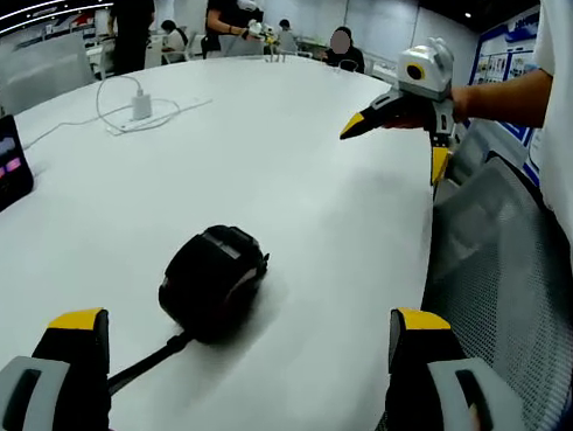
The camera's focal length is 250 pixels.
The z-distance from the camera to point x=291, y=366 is 18.7 cm.
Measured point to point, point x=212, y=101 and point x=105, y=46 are 281.3 cm apart.
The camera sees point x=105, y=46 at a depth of 179.8 cm.
